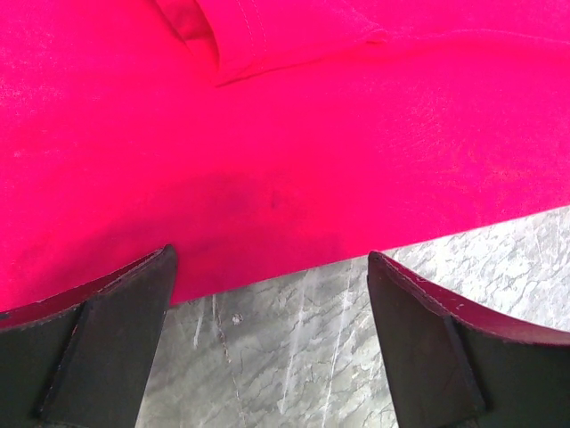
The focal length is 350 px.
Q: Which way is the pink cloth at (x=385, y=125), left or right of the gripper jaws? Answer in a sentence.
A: To bring the tool in line with the pink cloth at (x=385, y=125), nudge it right.
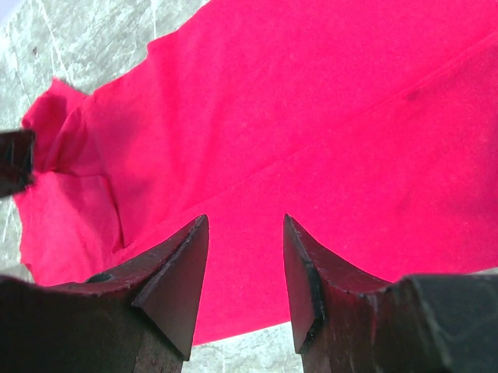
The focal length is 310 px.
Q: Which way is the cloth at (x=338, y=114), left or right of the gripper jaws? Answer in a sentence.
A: To bring the tool in line with the cloth at (x=338, y=114), nudge it right.
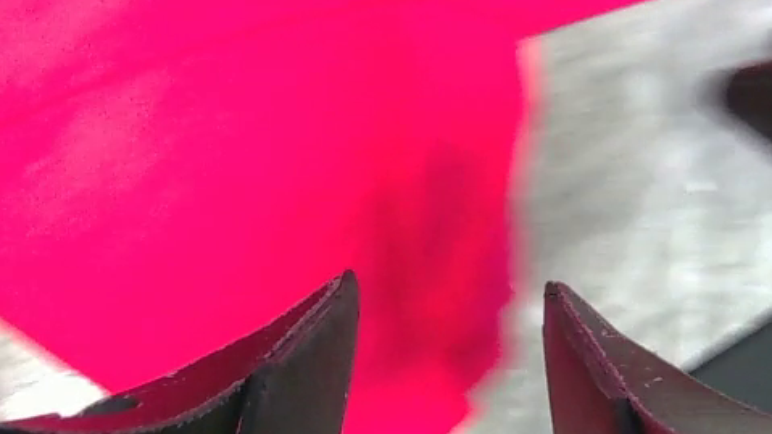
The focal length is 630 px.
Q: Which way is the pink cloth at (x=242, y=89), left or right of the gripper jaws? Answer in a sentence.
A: To bring the tool in line with the pink cloth at (x=242, y=89), nudge it left.
